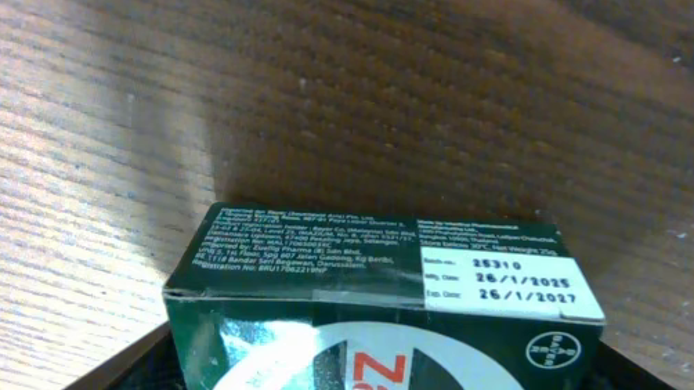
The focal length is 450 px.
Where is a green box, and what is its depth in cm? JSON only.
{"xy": [357, 318], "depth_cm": 6.4}
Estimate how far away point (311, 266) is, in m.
0.070
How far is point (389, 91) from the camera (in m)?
0.073
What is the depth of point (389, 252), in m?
0.073
